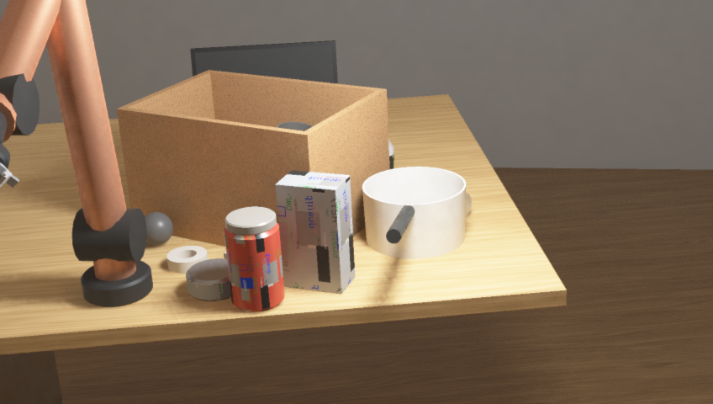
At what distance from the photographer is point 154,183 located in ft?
5.898

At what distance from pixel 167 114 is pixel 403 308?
51.6 centimetres

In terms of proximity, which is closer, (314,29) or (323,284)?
(323,284)

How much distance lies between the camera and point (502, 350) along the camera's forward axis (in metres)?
2.876

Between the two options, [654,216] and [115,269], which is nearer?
[115,269]

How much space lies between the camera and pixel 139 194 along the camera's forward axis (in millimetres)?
1826

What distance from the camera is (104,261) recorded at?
1.577 m

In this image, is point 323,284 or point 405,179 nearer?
point 323,284

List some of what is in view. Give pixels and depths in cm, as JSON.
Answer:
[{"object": "jar", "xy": [254, 259], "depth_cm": 150.9}]

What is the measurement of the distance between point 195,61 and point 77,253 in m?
0.781

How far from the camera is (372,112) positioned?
177.5 cm

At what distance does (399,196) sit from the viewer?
1.820m

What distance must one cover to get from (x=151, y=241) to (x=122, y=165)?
0.455 metres

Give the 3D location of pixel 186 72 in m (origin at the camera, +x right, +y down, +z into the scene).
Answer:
(-0.686, -0.520, 4.236)

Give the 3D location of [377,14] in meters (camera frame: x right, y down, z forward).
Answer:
(0.079, -0.716, 4.021)

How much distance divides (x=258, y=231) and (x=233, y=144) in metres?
0.233

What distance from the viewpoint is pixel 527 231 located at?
1.767 metres

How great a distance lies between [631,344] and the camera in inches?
113.04
